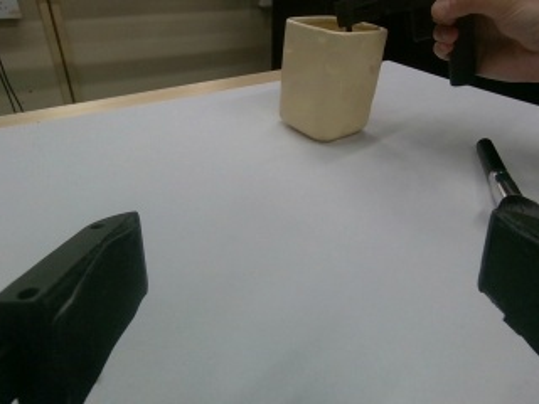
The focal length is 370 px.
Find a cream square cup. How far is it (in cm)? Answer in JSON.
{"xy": [332, 63], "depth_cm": 33.3}
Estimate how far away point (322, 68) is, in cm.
33.8
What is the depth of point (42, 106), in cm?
132.4
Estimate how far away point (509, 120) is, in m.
0.484
